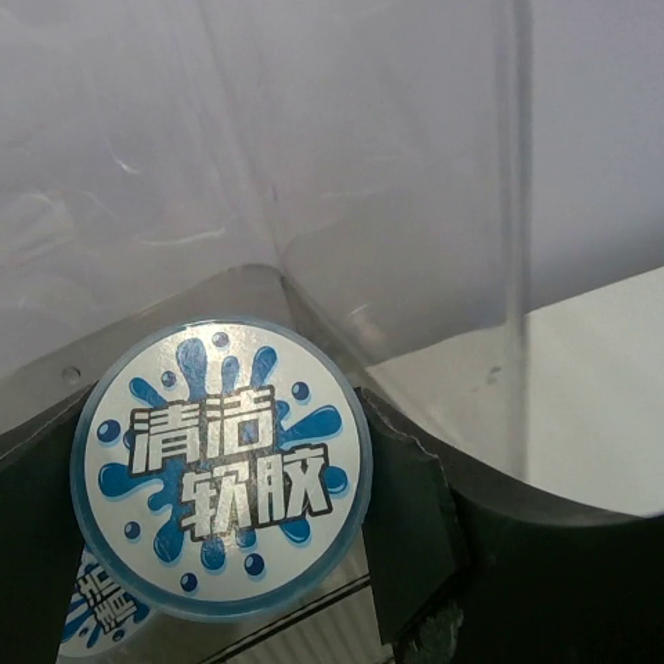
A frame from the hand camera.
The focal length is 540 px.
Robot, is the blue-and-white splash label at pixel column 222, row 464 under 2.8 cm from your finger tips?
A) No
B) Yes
A
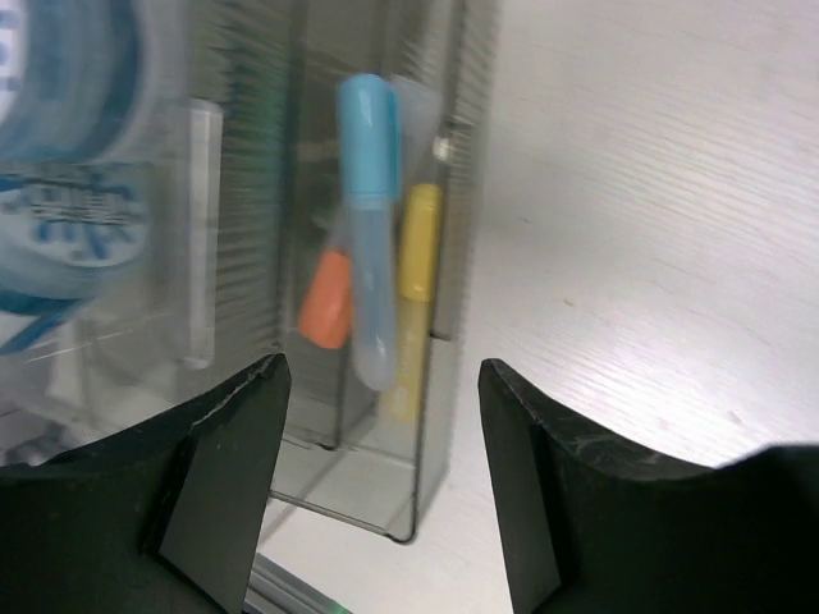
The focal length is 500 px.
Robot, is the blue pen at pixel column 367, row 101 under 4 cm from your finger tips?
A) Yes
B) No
B
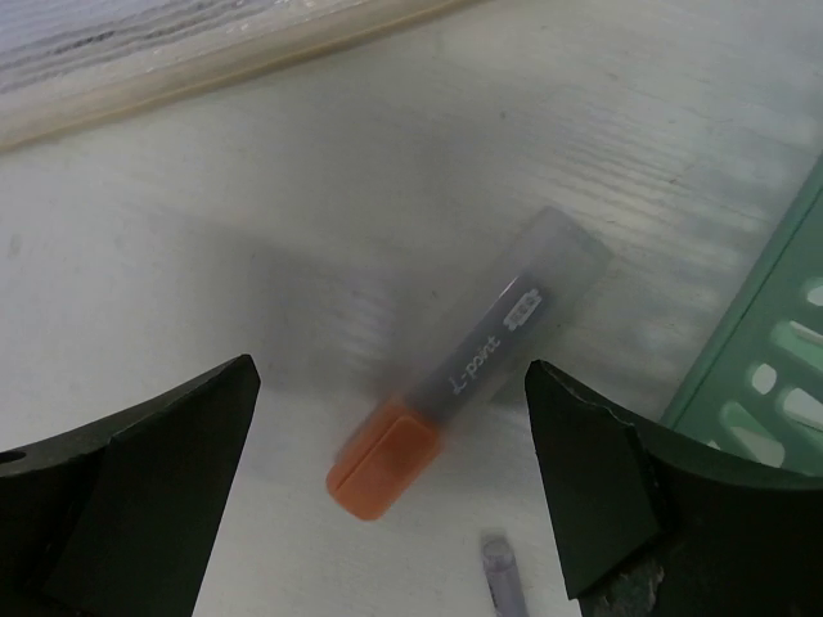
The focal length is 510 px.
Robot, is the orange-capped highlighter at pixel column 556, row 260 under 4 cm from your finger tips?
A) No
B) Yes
A
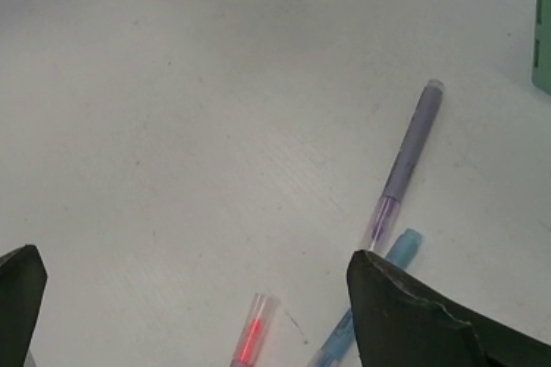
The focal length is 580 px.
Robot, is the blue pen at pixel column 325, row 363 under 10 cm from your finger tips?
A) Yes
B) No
B
